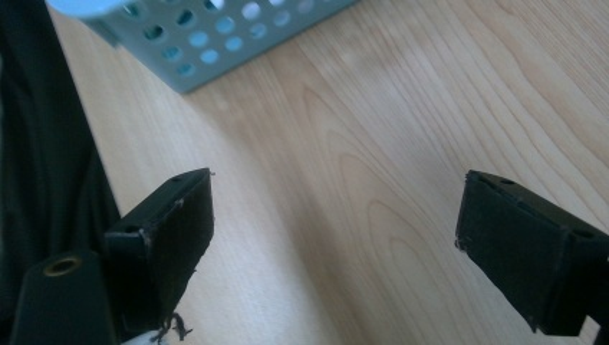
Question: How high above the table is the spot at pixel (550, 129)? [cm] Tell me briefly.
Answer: Relative to the table, the height of the spot at pixel (550, 129) is 0.0 cm.

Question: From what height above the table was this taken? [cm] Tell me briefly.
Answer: The lens's height over the table is 16.6 cm.

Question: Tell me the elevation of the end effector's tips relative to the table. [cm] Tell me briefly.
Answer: The fingertips are 5.4 cm off the table.

